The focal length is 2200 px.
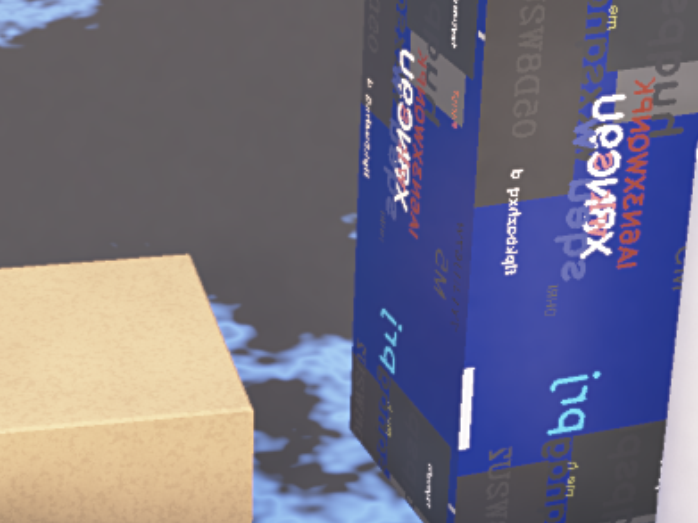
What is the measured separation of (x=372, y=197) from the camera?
1.841ft

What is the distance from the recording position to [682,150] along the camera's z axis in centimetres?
51.8

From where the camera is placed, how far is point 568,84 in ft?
1.64

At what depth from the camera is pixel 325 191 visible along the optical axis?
74.6 centimetres

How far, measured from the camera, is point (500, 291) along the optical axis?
1.692 ft
